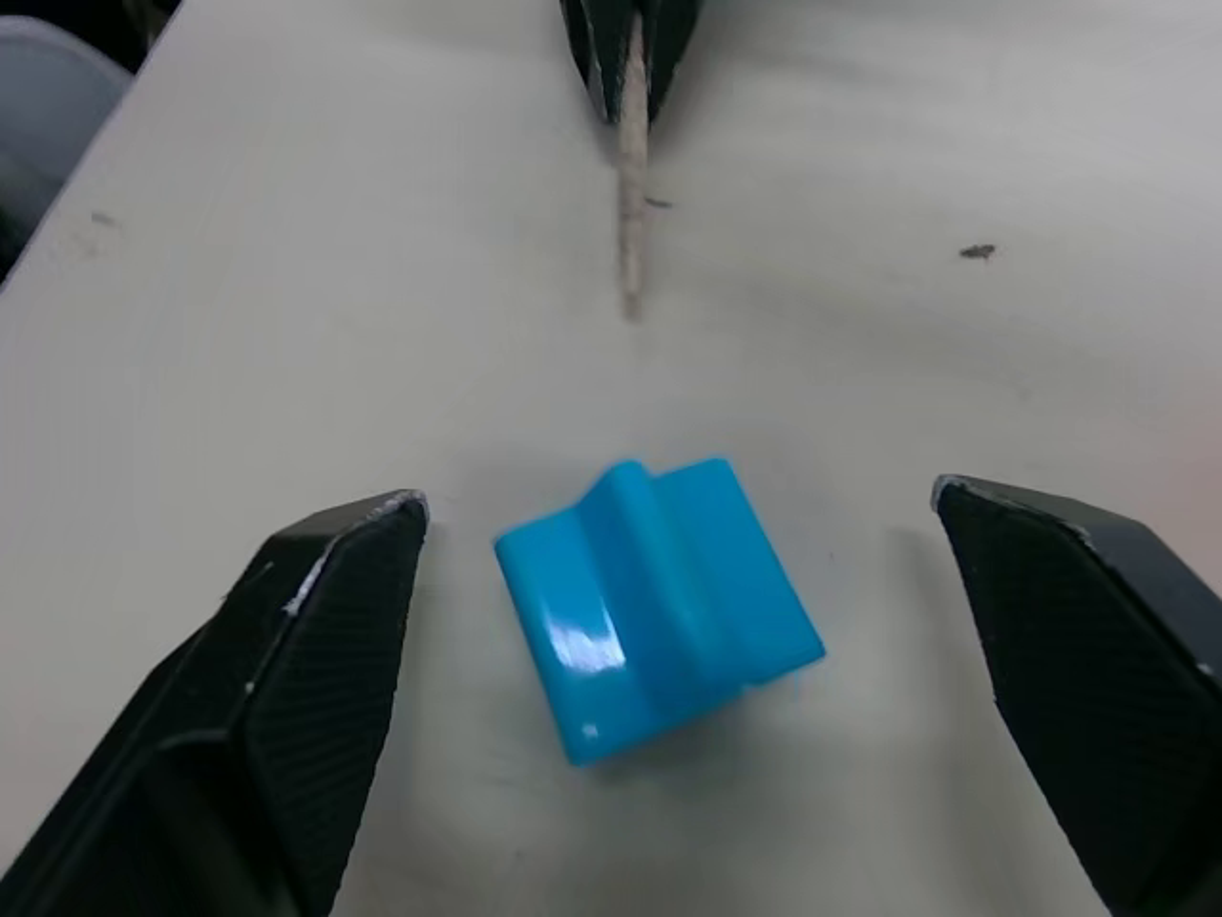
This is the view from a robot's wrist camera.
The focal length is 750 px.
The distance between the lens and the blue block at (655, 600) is 9.2 cm.
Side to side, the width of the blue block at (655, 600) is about 3.5 cm.
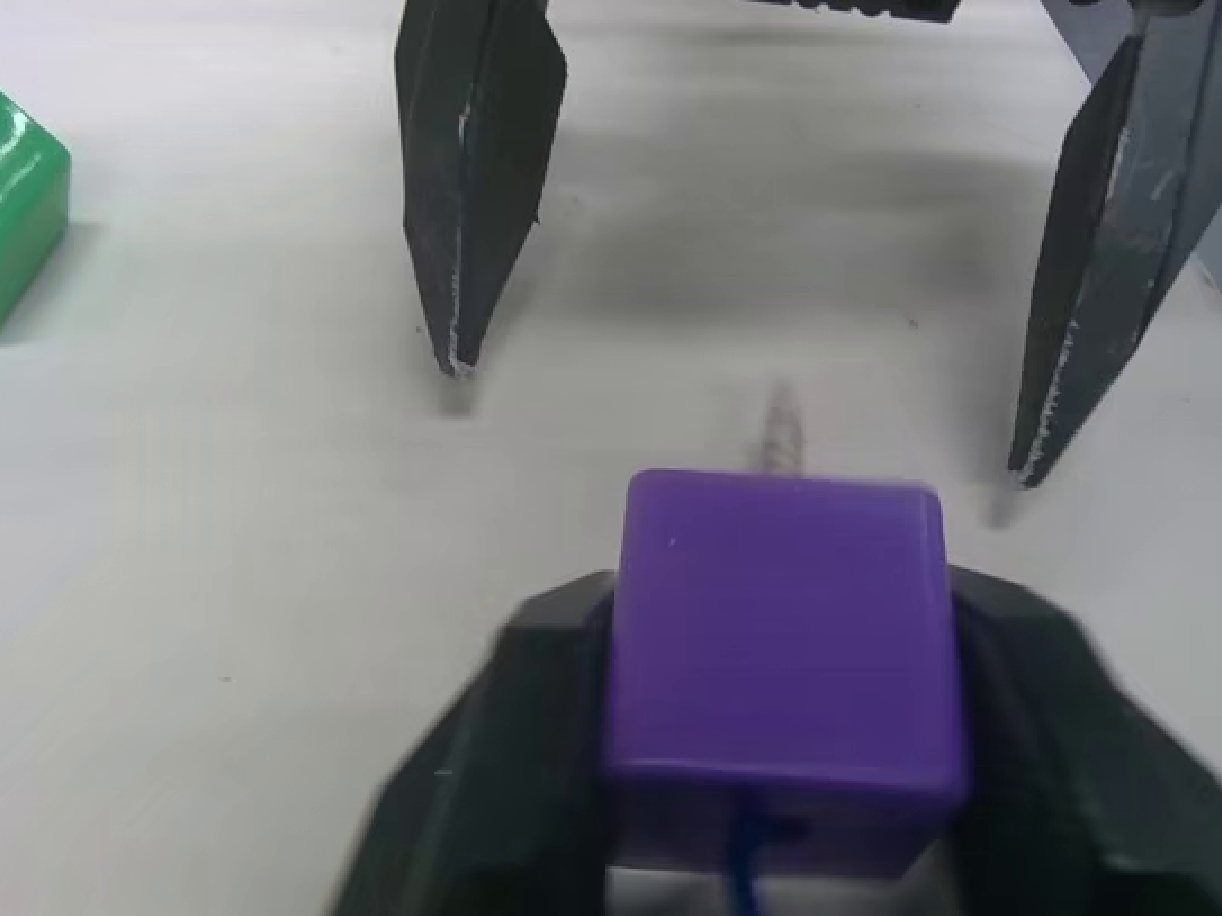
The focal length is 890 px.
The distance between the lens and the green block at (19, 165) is 13.2 cm.
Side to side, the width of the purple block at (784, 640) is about 2.9 cm.
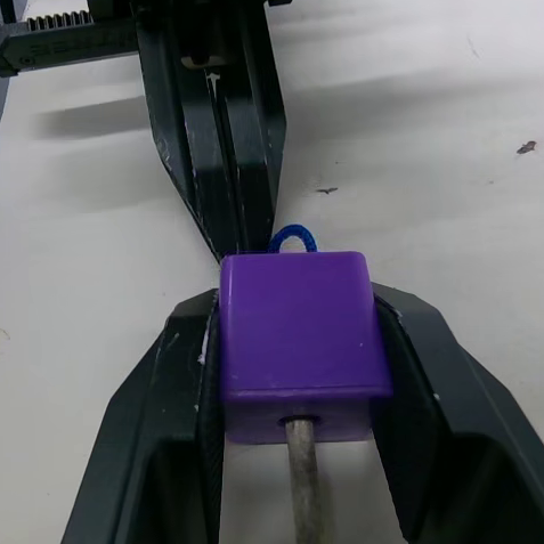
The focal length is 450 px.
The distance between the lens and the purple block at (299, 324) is 7.8 cm.
